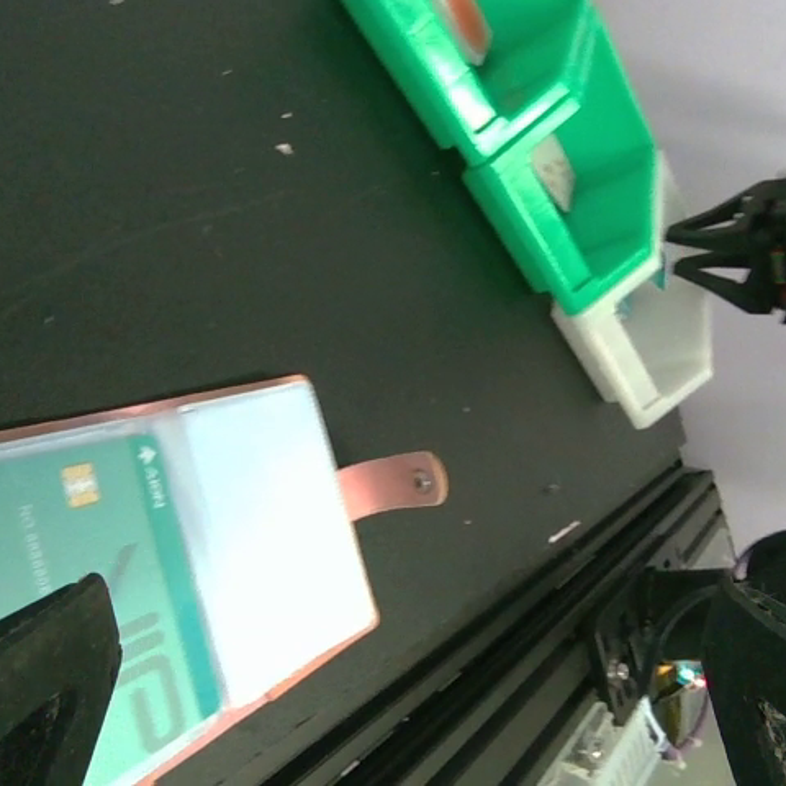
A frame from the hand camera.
**Question:** Estimate depth: the teal card at pixel <40, 528>.
**Answer:** 15.9 centimeters

**Question:** What is the projected distance from the fingertips to the card holder at pixel <277, 524> along the approach direction?
**Answer:** 10.4 centimeters

**Question:** teleop check: sideways distance from claw to the teal card at pixel <40, 528>?
**Answer:** left 9.3 centimeters

